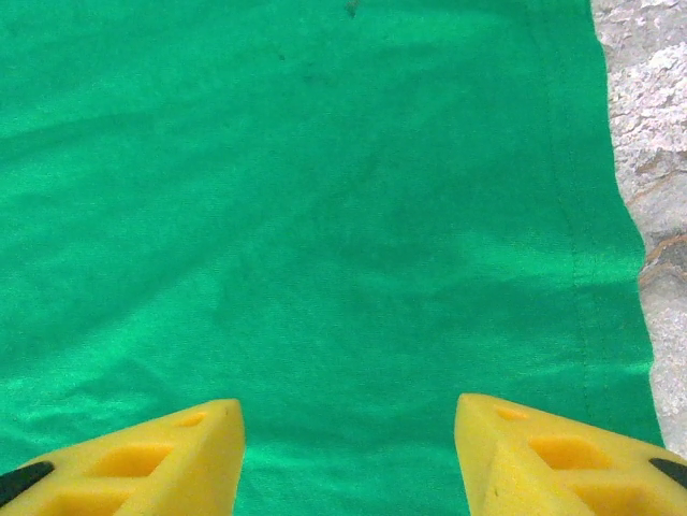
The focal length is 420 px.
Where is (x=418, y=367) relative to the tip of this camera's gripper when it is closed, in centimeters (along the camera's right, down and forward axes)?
(2.6, 0.4, 5.9)

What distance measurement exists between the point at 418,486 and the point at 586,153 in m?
0.132

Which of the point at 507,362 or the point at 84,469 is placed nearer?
the point at 84,469

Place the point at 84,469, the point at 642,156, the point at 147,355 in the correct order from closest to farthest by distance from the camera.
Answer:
1. the point at 84,469
2. the point at 642,156
3. the point at 147,355

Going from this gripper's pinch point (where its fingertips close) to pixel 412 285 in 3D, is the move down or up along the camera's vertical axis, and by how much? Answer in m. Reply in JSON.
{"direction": "up", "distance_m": 0.026}

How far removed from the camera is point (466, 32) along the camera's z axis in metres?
0.155

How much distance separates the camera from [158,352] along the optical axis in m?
0.171

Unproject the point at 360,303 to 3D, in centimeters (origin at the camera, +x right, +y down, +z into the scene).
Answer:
(0.6, 1.7, 15.7)

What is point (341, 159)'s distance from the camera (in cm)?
16.2

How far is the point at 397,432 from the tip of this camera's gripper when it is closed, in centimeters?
6.7

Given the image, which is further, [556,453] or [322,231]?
[322,231]

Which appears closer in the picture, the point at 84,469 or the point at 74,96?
the point at 84,469

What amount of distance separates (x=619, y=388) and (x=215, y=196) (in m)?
0.164

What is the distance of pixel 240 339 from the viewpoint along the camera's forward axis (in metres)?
0.165

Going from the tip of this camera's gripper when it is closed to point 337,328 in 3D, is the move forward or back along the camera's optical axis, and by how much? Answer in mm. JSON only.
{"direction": "forward", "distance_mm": 65}

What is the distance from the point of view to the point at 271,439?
159mm

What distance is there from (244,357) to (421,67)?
13.1cm

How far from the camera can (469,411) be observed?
8.4cm

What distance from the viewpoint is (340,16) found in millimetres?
165

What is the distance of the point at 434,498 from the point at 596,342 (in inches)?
3.09

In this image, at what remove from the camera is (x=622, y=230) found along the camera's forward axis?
141mm

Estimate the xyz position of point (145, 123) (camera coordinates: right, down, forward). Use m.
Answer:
(-0.086, -0.058, 0.179)

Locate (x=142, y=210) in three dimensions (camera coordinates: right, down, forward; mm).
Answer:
(-86, -20, 177)

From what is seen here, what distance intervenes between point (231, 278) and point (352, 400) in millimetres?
67

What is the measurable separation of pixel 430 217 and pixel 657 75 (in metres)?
0.091

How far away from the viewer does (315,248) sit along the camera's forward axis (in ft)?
0.530

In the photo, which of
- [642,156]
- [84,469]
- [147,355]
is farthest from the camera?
[147,355]
